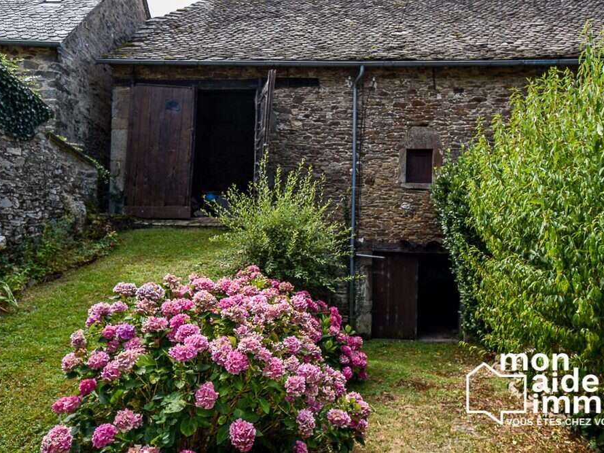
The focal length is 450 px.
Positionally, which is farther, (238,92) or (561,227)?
(238,92)

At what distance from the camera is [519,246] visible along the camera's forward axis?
371 cm

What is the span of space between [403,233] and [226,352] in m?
5.98

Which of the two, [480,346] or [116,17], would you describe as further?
[116,17]

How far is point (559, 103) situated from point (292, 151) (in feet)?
16.9

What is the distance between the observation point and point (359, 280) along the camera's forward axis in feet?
26.6

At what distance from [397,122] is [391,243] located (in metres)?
2.20

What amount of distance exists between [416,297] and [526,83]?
4.25 metres

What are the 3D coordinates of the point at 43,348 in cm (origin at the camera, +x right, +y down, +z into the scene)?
(-249, 117, 442)

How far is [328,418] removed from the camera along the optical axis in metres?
3.00

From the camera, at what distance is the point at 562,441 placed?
3745 millimetres

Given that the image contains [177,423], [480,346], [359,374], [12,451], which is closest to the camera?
[177,423]

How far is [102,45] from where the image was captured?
30.0 feet

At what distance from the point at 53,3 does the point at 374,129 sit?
7041 millimetres

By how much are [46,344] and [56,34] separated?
19.5 ft

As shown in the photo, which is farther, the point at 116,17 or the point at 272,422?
the point at 116,17

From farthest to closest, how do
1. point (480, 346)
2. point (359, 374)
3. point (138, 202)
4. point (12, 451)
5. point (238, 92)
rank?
1. point (238, 92)
2. point (138, 202)
3. point (480, 346)
4. point (359, 374)
5. point (12, 451)

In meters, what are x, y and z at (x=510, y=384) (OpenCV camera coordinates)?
(2.27, 1.72, 4.90)

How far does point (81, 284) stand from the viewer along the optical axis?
600cm

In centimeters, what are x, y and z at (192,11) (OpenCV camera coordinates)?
(-260, -513, 1086)

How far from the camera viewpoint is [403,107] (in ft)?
26.9

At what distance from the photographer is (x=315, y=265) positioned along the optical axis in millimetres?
6053

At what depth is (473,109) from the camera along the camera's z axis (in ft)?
26.6
